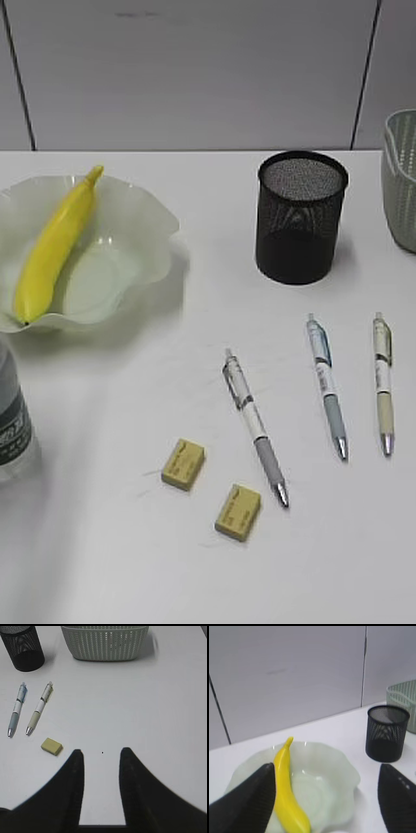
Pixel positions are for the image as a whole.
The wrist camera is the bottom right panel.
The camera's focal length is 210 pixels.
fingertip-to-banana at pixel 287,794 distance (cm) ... 23.7
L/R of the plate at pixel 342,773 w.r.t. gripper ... right
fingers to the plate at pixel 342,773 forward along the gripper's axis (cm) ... 21.5
